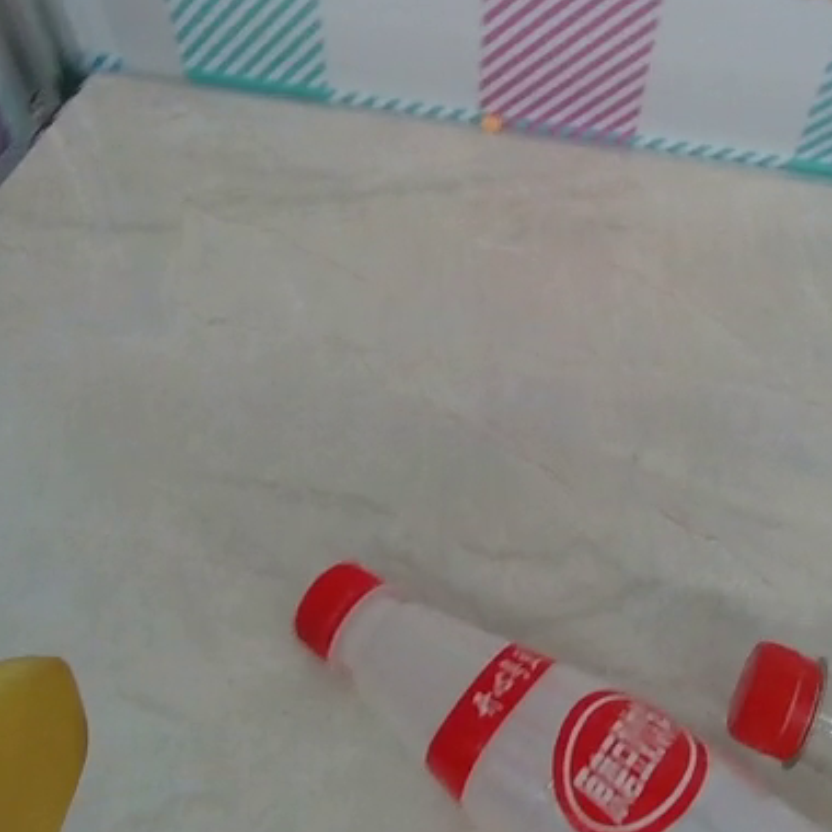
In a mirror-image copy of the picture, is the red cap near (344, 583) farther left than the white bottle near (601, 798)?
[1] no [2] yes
[1]
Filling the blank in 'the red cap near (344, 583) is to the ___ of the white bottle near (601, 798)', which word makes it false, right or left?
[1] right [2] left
[1]
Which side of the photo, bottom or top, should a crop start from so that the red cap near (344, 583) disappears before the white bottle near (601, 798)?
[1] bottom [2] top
[2]
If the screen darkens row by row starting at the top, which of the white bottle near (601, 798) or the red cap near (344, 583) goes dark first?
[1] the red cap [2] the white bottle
[1]
